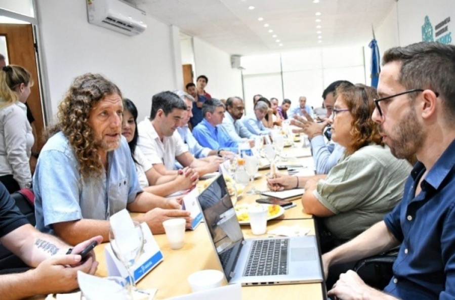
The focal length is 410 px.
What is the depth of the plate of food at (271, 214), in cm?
181.1
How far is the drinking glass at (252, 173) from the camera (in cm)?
248.6
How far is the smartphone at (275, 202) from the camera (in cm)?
206.6
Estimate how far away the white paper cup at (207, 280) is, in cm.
114.6
